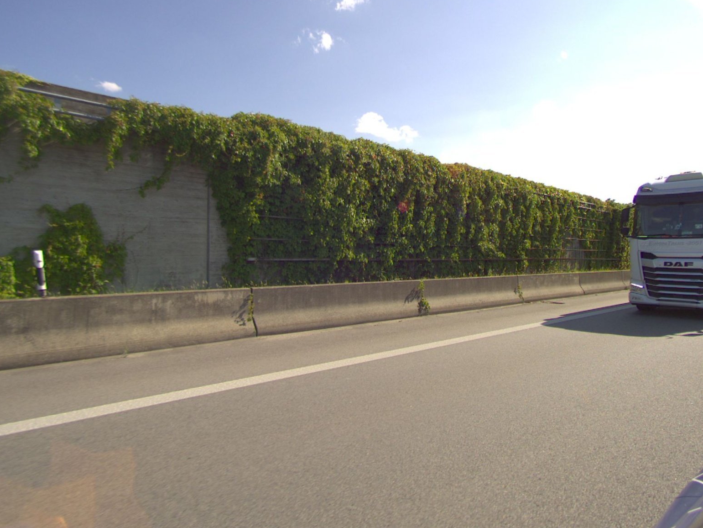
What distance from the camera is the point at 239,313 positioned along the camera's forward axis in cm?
832

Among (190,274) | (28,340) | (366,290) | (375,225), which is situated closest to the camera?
(28,340)

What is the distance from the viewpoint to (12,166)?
300 inches

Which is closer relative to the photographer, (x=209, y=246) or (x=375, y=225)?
(x=209, y=246)

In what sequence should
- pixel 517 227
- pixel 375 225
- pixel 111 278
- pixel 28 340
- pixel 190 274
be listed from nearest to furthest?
pixel 28 340 → pixel 111 278 → pixel 190 274 → pixel 375 225 → pixel 517 227

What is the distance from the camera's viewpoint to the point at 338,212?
11760mm

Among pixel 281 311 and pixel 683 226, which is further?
pixel 683 226

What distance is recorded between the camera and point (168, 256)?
945 centimetres

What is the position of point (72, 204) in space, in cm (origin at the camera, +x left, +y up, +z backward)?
(514, 106, -824)

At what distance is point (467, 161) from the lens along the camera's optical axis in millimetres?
15945

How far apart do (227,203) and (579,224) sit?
18.6m

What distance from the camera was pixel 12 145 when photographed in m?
7.62

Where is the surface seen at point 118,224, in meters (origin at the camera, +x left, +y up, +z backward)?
(4.56, 0.73, -8.78)

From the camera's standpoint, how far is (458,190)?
15.8 m

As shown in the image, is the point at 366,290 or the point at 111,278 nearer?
the point at 111,278

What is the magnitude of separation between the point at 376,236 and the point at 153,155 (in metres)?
6.42

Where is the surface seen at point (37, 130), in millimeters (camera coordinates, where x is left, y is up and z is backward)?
(5322, 2175, -7546)

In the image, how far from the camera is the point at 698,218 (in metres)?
13.3

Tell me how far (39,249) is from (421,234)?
33.1 ft

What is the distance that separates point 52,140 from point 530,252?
17371 millimetres

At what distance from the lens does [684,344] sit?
25.9ft

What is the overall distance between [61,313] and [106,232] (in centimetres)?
255

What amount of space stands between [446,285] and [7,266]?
9800 millimetres
